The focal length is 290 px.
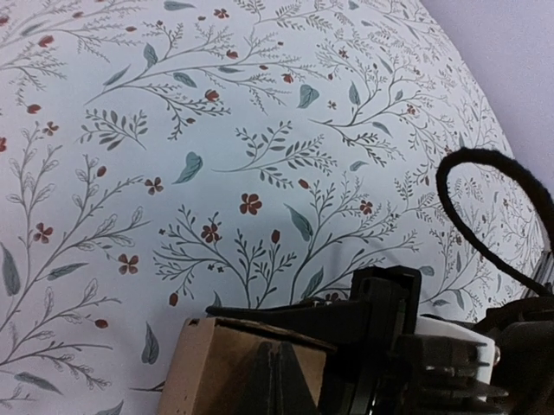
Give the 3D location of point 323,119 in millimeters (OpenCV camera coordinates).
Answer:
(45, -76, 259)

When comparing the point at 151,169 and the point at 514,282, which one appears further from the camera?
the point at 514,282

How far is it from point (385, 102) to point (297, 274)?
220mm

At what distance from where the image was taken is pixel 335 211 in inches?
9.26

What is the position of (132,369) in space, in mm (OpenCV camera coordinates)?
(-88, 103, 148)

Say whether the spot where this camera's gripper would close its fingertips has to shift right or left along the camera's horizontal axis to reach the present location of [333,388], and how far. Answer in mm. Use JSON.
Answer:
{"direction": "right", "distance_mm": 27}

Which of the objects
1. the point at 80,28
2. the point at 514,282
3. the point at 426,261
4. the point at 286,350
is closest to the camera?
the point at 286,350

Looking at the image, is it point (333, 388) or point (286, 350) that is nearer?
point (286, 350)

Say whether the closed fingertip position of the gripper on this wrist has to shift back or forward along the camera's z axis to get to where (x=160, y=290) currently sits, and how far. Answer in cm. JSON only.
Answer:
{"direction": "forward", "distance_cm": 7.7}

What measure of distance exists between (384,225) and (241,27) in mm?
235

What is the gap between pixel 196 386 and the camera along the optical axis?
0.092m

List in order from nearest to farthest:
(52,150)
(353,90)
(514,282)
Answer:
1. (52,150)
2. (353,90)
3. (514,282)

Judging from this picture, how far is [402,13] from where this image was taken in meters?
0.418

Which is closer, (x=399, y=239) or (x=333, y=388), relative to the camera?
(x=333, y=388)

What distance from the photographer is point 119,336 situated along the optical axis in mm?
151

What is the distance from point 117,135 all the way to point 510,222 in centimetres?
52.2

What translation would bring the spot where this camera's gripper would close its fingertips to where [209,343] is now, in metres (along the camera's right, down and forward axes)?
(-0.024, -0.001, 0.005)

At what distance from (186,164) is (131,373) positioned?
14.5 cm

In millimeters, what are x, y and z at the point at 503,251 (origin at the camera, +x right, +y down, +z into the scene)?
(330, 69, 333)

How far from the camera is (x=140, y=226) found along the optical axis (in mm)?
176

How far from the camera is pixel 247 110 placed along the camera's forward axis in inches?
9.08

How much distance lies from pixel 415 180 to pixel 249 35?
0.740ft

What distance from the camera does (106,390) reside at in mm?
137

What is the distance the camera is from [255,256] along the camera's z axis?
0.200 meters

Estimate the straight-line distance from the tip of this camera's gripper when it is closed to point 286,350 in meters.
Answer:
0.010

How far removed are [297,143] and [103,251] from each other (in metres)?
0.168

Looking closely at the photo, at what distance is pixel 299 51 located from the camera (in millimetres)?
276
